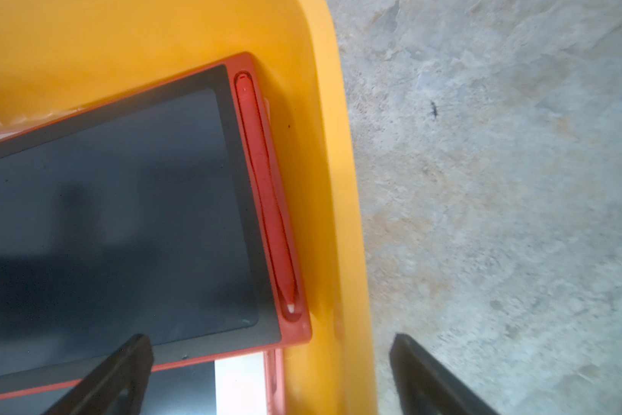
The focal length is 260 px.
Question: how much left or right till im lined up with the red-framed tablet
Answer in millimeters. No need to be exact.
Answer: 83 millimeters left

Question: Distance of the red-framed tablet from the lens? Answer in millimeters. No need to be exact.
Answer: 126 millimeters

